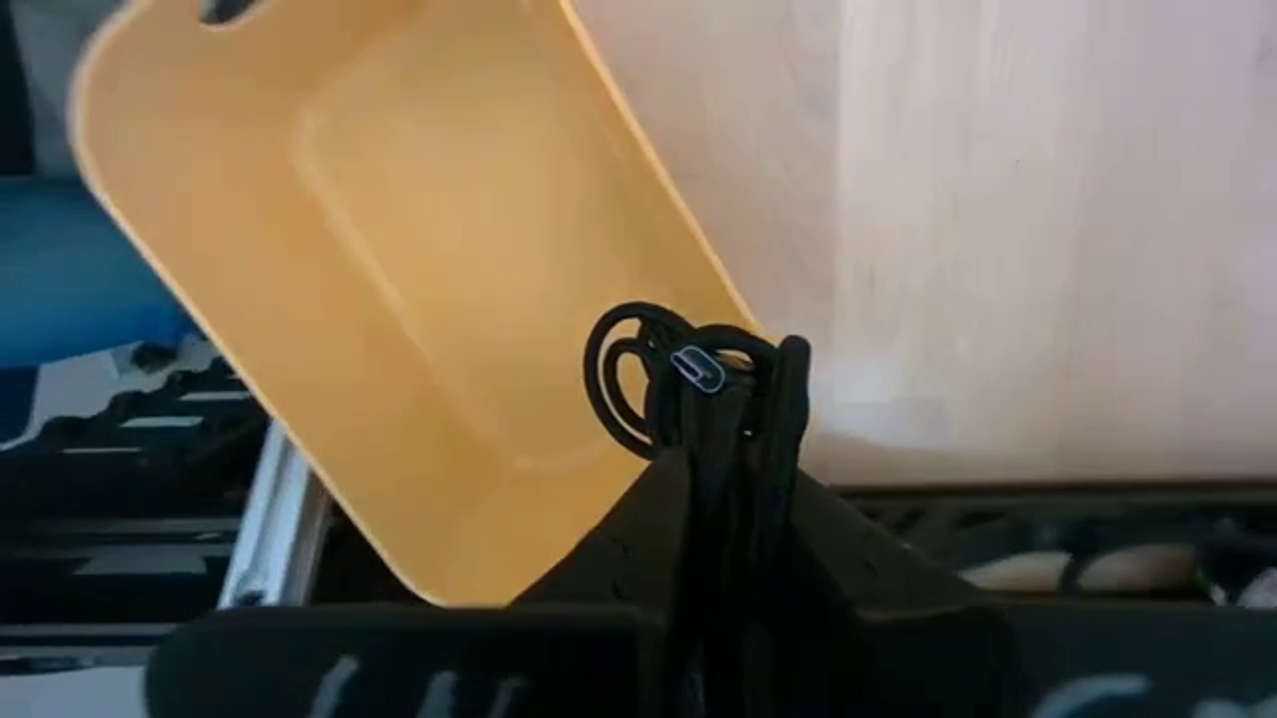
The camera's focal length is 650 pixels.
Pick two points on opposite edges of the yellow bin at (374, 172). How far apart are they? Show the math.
Physical size ≈ 15.7 cm
Edges: (237, 366), (605, 76)
Apparent size = √((605 − 237)² + (366 − 76)²) = 469 px
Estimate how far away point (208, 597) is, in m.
0.300
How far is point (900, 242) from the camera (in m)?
0.246
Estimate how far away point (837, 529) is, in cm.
7.4
